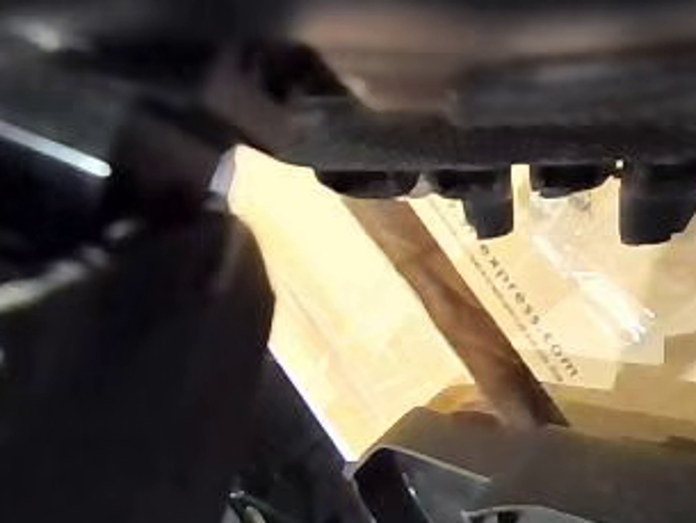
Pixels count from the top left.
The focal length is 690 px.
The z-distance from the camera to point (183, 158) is 6.6 cm.
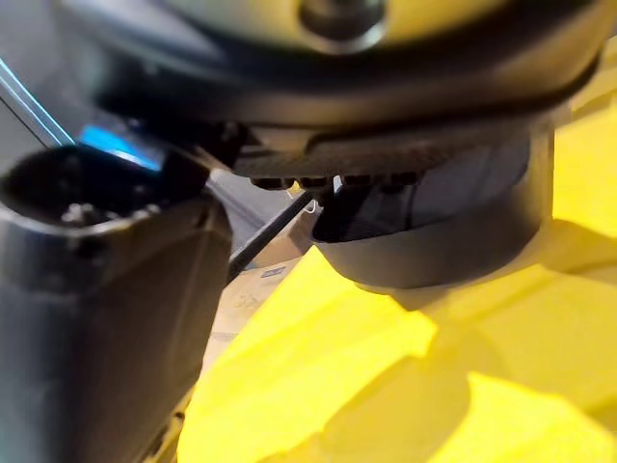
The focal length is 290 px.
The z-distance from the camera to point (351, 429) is 11.3 cm.
